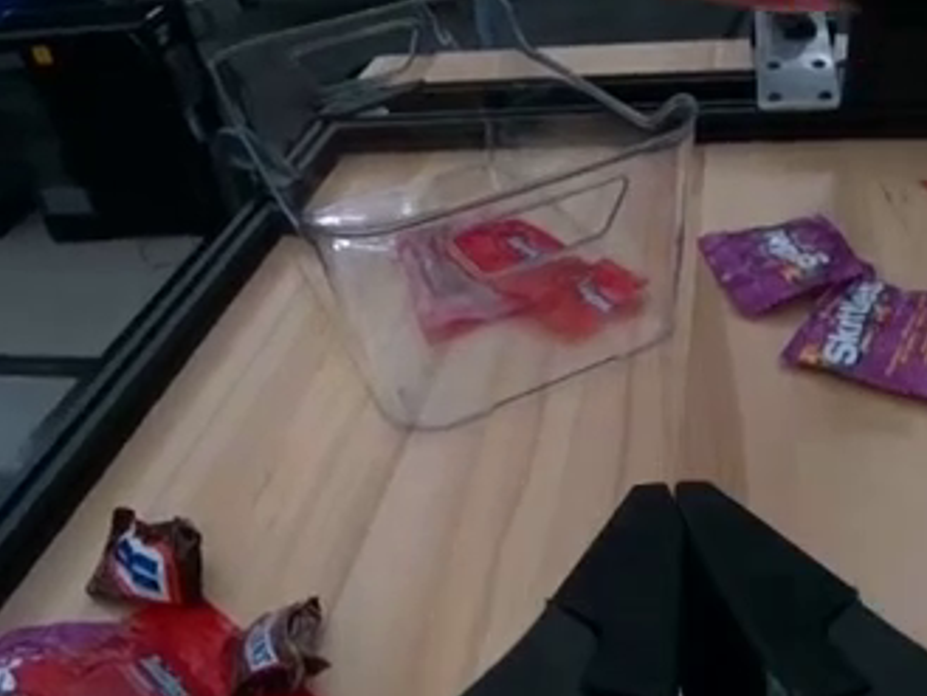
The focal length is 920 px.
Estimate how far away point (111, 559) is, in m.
0.334
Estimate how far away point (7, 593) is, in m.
0.342
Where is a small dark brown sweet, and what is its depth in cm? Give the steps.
Location: (153, 570)
Edge pixels: (102, 552), (200, 560)
Size in the image = sqrt((200 - 102)^2 + (560 - 552)^2) = 98 px
Physical size: about 3.7 cm
Depth = focal length * physical size / size in the image = 920 * 3.7 / 98 = 34.7 cm
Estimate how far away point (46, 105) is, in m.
2.136
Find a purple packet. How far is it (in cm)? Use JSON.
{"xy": [886, 333], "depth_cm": 40.1}
